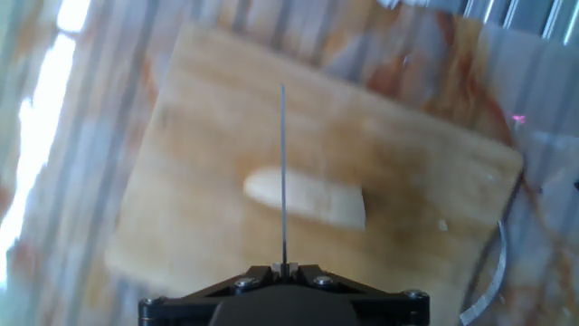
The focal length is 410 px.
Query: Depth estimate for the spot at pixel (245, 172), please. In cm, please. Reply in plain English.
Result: From the lens, the spot at pixel (245, 172) is about 37.4 cm away.
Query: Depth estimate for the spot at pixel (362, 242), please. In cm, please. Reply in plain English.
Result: From the lens, the spot at pixel (362, 242) is about 37.9 cm away.
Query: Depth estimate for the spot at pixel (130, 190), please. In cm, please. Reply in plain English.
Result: From the lens, the spot at pixel (130, 190) is about 37.4 cm away.
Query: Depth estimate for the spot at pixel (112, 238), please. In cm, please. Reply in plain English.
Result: From the lens, the spot at pixel (112, 238) is about 37.7 cm away.
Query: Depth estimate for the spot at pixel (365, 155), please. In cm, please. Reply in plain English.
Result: From the lens, the spot at pixel (365, 155) is about 37.4 cm away.
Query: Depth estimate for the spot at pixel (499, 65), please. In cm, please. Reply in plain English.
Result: From the lens, the spot at pixel (499, 65) is about 38.7 cm away.
